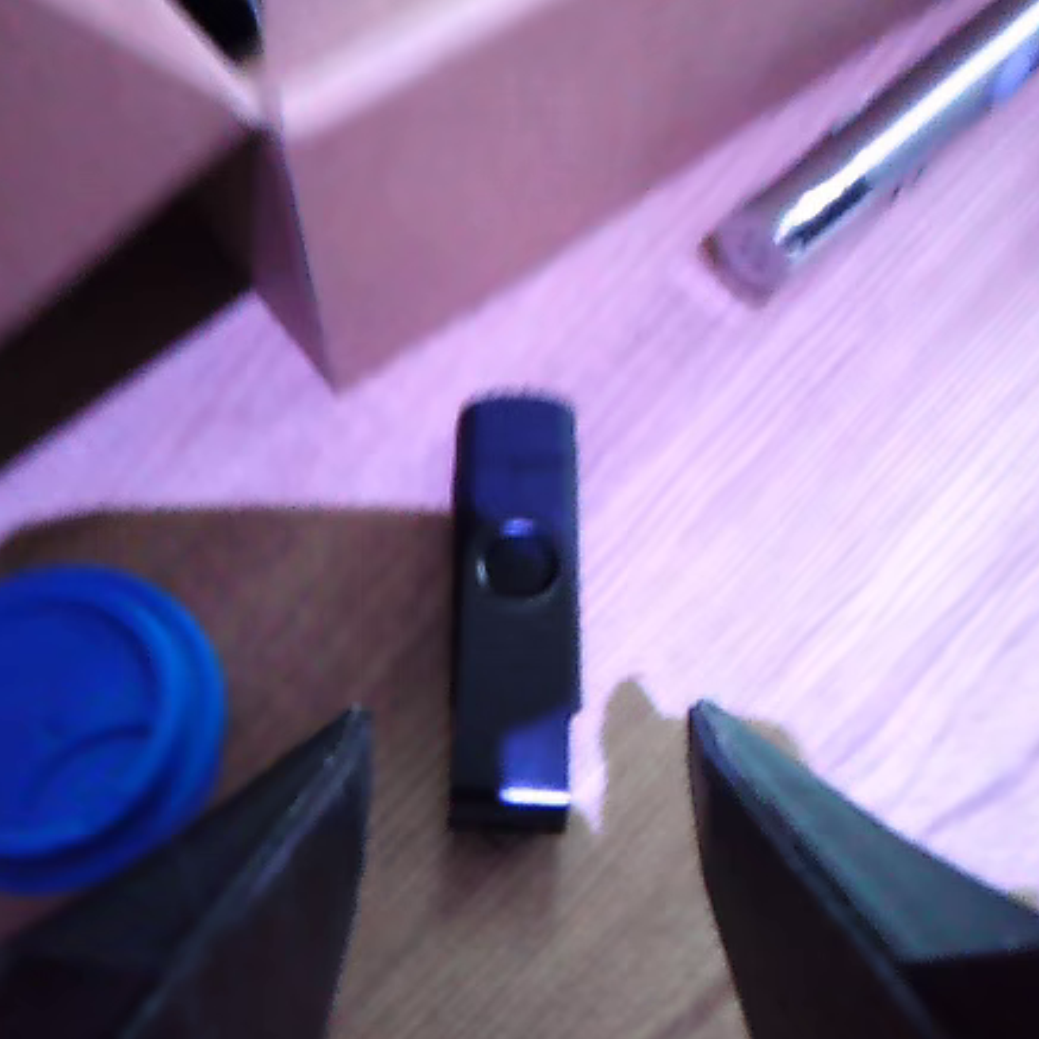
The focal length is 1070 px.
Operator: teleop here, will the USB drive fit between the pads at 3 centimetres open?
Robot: Yes
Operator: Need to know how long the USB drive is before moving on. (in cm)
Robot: 6.9
